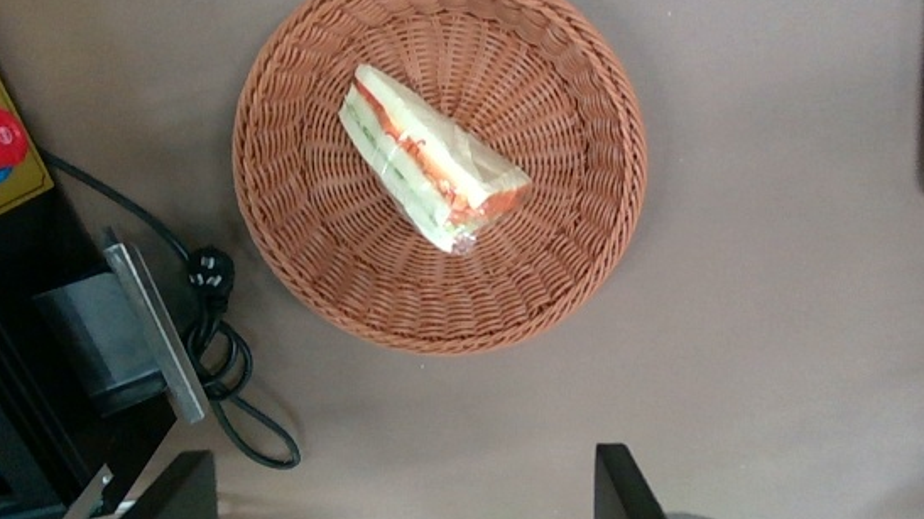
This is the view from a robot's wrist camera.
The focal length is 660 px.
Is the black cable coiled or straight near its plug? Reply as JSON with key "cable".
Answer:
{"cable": "coiled"}
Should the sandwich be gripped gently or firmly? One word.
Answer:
Gently
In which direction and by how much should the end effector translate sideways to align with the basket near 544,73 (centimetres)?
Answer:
right: 4.7
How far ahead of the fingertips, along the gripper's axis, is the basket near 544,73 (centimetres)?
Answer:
33.0
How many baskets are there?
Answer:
There is one basket.
